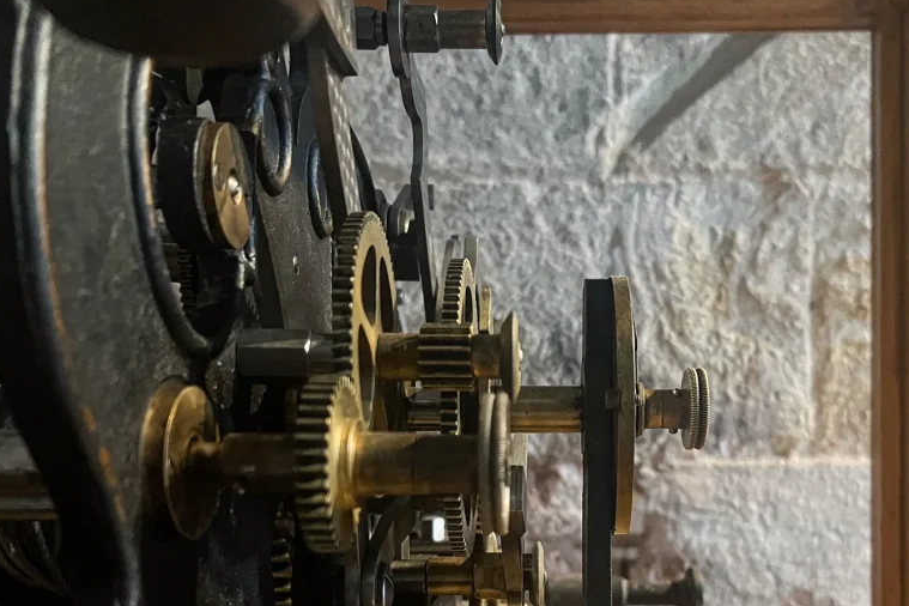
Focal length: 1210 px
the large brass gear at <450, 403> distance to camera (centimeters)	60.8
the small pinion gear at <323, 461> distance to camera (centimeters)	49.6
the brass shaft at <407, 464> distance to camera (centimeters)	51.0
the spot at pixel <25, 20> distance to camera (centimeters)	43.4
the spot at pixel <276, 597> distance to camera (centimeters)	59.3
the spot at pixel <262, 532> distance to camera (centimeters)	57.6
